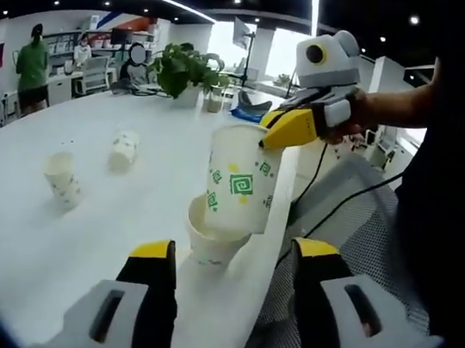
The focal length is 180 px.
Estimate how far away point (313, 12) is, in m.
2.58
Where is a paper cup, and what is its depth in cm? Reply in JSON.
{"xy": [243, 171], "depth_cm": 13.9}
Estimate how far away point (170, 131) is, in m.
0.57
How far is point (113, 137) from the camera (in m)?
0.46
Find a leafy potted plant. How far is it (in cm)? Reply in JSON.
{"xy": [182, 70], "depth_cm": 68.3}
